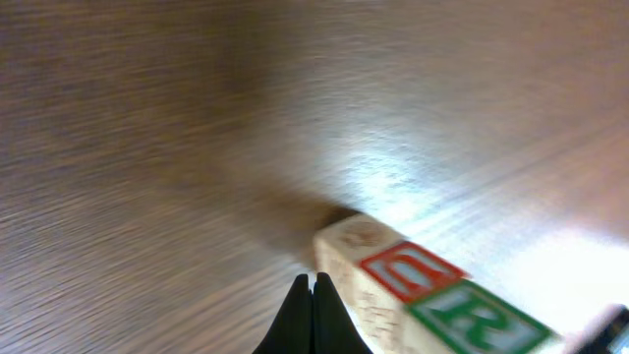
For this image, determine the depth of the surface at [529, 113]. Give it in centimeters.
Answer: 21.2 cm or so.
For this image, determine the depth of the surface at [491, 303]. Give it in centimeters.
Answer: 9.7 cm or so.
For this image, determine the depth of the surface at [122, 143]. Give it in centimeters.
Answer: 10.1 cm or so.
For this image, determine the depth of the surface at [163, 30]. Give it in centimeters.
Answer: 9.9 cm or so.
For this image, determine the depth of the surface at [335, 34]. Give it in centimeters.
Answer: 12.8 cm or so.
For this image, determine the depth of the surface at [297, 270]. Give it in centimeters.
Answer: 15.0 cm or so.
